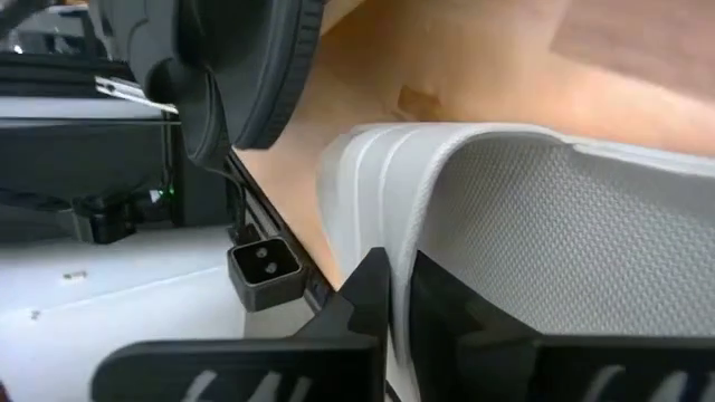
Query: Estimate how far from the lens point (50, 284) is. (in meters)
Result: 2.598 m
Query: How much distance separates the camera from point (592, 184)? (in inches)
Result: 4.4 in
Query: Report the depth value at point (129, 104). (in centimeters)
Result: 55.5 cm
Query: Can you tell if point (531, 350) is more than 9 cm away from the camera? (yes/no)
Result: No
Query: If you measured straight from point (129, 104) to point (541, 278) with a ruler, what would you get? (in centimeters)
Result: 63.0 cm
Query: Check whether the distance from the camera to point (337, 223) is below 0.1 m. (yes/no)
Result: No
